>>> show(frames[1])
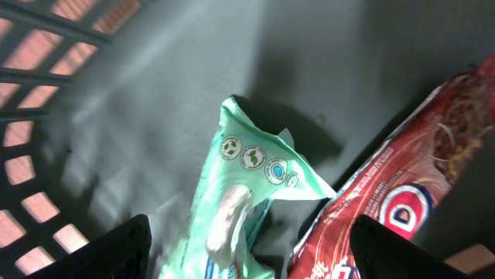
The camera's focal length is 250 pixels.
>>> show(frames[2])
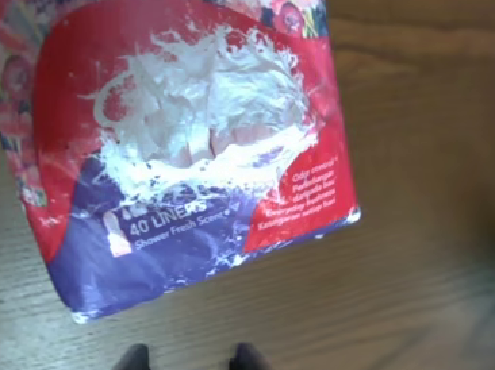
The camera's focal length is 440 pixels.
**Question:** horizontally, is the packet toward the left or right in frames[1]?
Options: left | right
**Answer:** right

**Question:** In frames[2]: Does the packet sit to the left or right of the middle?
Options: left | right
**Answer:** left

